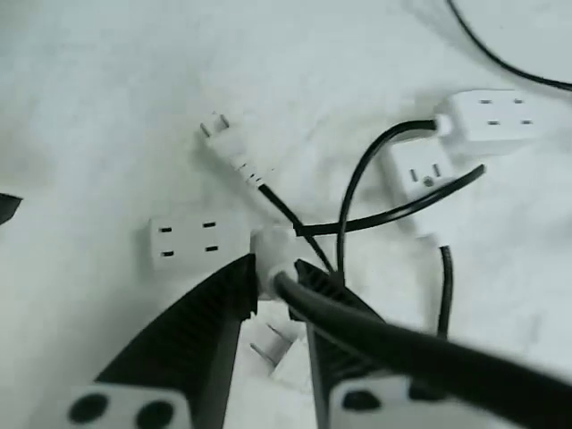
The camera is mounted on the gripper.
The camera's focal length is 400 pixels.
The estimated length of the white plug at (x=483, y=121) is 6.0 centimeters.
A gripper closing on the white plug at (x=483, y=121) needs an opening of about 3.7 centimeters.
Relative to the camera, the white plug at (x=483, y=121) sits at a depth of 22.2 centimeters.
